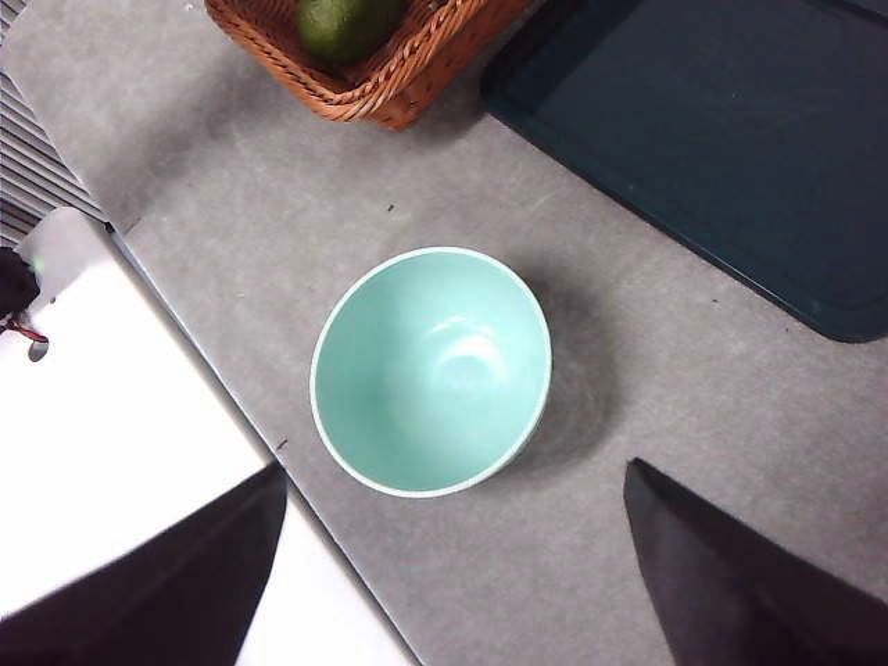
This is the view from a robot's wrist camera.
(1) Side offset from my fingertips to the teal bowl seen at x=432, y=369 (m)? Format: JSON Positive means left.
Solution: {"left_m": 0.013}
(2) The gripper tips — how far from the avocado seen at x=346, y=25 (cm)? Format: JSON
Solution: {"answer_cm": 37.9}
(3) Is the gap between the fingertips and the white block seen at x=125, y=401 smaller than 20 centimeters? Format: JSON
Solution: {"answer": false}
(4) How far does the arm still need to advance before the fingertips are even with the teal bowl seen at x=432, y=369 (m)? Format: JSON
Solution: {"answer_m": 0.216}
